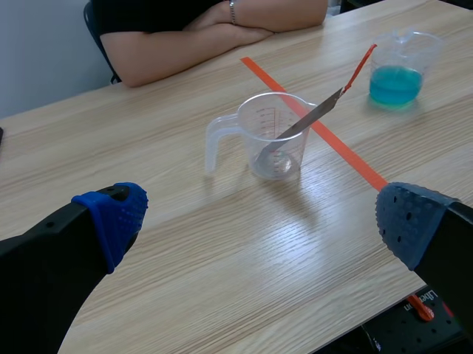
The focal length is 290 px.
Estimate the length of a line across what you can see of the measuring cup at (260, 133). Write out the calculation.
Real span ≈ 12.0 cm
Edges: (207, 128), (306, 139)
Apparent span = √((306 - 207)² + (139 - 128)²) = 100 px
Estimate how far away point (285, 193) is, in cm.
37.9
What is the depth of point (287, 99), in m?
0.367
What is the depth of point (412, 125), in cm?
43.5
